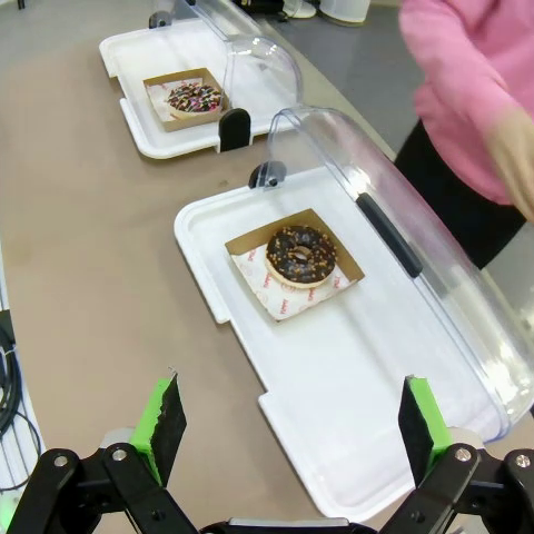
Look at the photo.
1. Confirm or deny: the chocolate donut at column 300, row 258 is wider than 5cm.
yes
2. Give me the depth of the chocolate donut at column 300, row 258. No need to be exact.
That's 0.52m.
